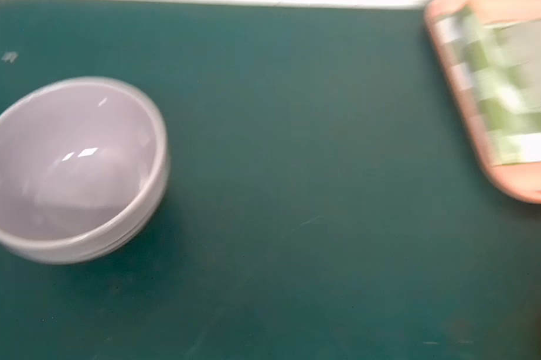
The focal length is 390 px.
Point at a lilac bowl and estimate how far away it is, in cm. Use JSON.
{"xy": [67, 168], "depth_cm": 28.9}
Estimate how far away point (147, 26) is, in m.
0.393
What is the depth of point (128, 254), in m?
0.268
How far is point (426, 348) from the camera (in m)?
0.232
